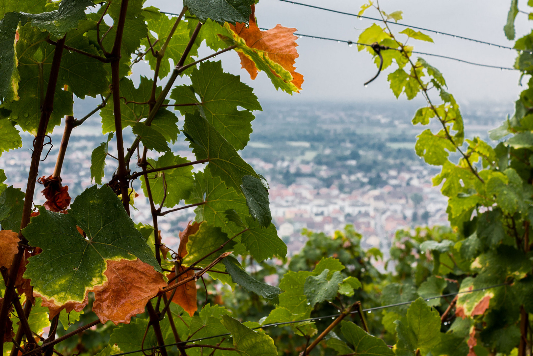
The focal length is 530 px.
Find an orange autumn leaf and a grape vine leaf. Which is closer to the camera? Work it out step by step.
Orange autumn leaf: at (189, 287), depth ≈ 77.9 cm
Grape vine leaf: at (80, 249), depth ≈ 55.4 cm
Depths: 55.4 < 77.9
Closer to the camera: grape vine leaf
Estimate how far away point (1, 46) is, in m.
0.533
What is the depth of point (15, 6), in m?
0.614
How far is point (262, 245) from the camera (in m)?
0.800
